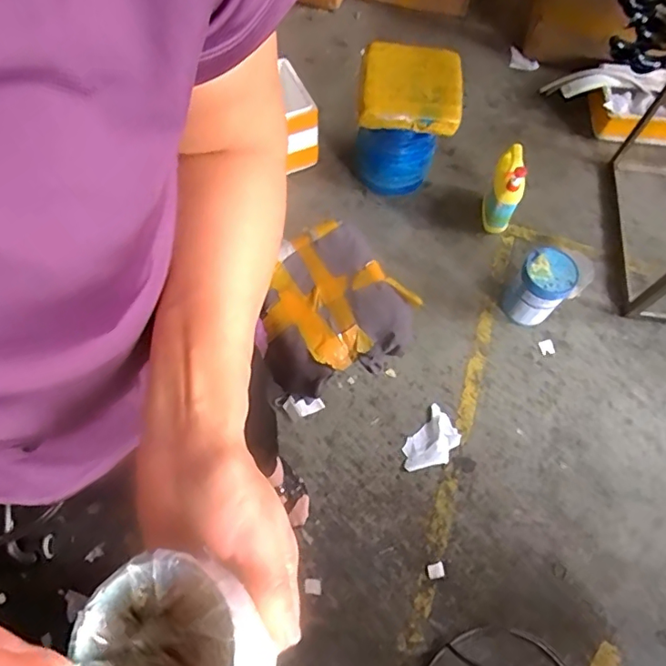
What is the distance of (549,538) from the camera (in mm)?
1154

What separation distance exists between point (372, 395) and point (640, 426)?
0.640 meters

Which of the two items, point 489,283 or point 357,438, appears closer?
point 357,438

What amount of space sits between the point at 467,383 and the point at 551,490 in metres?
0.304

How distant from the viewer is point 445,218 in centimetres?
149.7

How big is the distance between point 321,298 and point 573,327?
2.324 ft

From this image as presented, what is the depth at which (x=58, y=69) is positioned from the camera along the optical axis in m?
0.179

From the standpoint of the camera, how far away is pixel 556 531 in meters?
1.158

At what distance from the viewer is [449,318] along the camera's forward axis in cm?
133.3

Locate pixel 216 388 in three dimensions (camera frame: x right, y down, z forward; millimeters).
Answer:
(-65, 31, 293)

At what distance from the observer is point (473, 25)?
5.283 feet

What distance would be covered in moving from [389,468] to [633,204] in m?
1.008

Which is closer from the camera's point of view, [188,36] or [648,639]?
[188,36]

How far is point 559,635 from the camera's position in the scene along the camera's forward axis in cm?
108.3

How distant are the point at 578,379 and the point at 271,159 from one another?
1167mm

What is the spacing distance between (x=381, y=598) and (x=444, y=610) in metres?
0.132

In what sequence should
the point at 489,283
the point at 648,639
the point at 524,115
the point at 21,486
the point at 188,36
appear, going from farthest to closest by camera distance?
the point at 524,115 → the point at 489,283 → the point at 648,639 → the point at 21,486 → the point at 188,36

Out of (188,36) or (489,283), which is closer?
(188,36)

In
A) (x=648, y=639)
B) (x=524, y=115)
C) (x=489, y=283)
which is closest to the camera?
(x=648, y=639)

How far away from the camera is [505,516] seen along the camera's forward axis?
1.176 metres

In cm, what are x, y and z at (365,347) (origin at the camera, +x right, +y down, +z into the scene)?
(6.3, 2.8, 102.6)

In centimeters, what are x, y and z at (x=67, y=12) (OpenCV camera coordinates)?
(-8.7, -10.5, 17.2)

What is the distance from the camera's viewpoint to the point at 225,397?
295 mm
